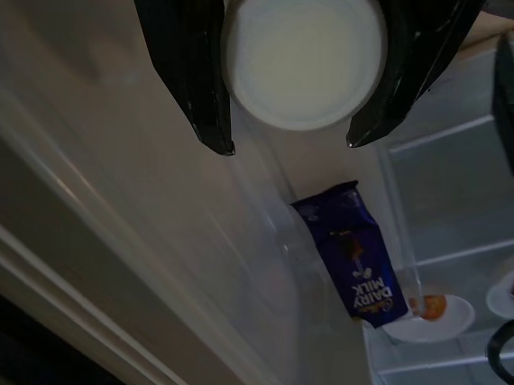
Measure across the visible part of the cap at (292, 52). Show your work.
Real span ≈ 3.4 cm
Endpoints: (221, 52), (386, 52)
Apparent span = 386 - 221 = 165 px
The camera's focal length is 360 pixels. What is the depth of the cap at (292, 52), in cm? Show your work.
Distance = focal length · real span / apparent span = 360 · 3.4 / 165 = 7.4 cm
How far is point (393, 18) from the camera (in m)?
0.07
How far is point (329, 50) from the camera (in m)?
0.07
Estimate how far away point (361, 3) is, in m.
0.07
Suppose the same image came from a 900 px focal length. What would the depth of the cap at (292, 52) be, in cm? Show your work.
Distance = focal length · real span / apparent span = 900 · 3.4 / 165 = 18.5 cm
